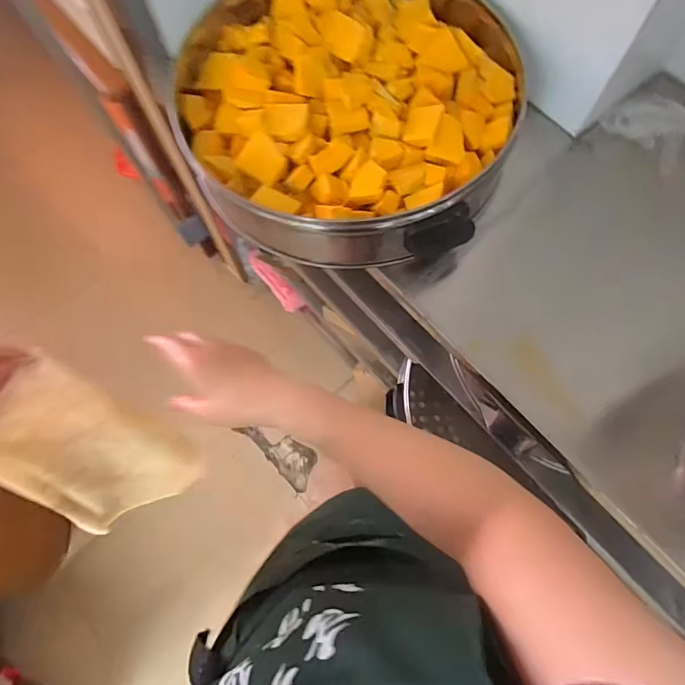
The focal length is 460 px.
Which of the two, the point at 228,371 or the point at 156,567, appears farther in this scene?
the point at 156,567

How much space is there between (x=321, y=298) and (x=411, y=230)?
499mm

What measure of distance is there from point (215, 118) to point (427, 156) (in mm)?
312

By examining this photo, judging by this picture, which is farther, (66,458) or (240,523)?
(240,523)

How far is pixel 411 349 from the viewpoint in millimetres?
833

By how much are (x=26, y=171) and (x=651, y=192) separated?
6.512 feet

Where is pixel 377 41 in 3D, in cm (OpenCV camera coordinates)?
(5.5, -47.0, 70.5)

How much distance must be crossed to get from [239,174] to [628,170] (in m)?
0.630

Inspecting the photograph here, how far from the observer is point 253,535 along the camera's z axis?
139.8cm

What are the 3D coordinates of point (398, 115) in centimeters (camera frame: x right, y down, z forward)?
(8.3, -33.3, 66.1)

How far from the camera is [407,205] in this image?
60.8cm

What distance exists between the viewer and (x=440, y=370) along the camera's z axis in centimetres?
80.9

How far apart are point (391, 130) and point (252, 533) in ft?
3.934

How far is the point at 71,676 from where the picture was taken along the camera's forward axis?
1.213 meters

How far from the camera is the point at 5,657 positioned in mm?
1201

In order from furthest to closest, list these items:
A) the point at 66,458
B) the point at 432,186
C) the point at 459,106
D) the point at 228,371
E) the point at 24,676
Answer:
the point at 24,676 → the point at 459,106 → the point at 432,186 → the point at 66,458 → the point at 228,371

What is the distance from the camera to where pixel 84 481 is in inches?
20.34

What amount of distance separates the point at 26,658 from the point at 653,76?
1.888 metres

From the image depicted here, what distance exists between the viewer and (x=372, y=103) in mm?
657

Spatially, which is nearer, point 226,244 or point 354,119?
point 354,119

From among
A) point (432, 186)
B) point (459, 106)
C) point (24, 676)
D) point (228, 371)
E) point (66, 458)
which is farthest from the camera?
point (24, 676)

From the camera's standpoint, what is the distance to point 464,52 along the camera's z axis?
68.7 centimetres

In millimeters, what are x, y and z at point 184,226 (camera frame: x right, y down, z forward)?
(-456, -341, 1360)
